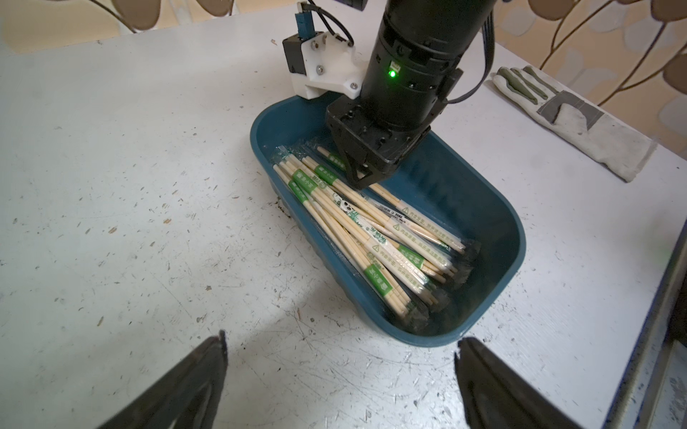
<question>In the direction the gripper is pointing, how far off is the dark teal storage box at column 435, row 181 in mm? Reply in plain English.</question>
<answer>The approach-axis offset between the TCP and the dark teal storage box is 197 millimetres.</answer>
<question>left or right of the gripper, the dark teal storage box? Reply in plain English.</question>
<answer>To center on the dark teal storage box, the arm must translate right.</answer>
